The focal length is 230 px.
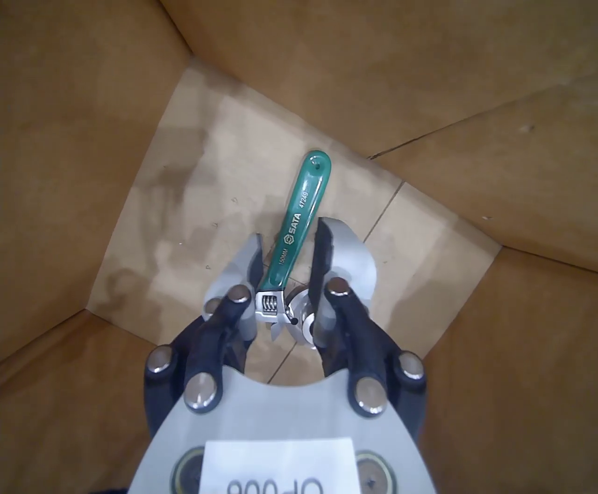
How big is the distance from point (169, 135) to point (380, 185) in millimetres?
160

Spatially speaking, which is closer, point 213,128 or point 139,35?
point 139,35

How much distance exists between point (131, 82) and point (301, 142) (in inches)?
4.17

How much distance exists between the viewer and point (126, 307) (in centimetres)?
18.3

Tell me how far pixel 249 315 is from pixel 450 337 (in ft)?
0.62

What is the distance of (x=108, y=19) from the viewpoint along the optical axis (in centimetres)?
8.4

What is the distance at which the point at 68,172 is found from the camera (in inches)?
4.29

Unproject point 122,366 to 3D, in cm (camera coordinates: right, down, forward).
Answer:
(-12.9, 9.9, 16.0)

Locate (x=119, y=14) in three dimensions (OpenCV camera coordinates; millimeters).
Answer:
(-76, -96, 87)

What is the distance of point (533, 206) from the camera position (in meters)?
0.09

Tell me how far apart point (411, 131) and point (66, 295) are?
0.24 metres

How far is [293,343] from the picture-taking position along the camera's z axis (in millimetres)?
194

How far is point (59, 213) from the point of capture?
0.12 metres

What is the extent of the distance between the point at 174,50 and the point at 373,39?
13.2 cm

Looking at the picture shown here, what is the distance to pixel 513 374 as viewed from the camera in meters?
0.13

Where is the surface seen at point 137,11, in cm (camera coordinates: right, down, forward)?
(-7.3, -10.3, 9.4)

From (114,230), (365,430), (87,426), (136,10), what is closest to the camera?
(365,430)

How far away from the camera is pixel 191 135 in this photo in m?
0.16

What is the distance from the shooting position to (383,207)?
174mm

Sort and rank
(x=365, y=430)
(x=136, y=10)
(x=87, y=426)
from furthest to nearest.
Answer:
(x=87, y=426) → (x=136, y=10) → (x=365, y=430)

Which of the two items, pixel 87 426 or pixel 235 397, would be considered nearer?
pixel 235 397

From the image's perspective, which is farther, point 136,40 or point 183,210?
point 183,210

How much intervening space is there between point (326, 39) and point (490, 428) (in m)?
0.22
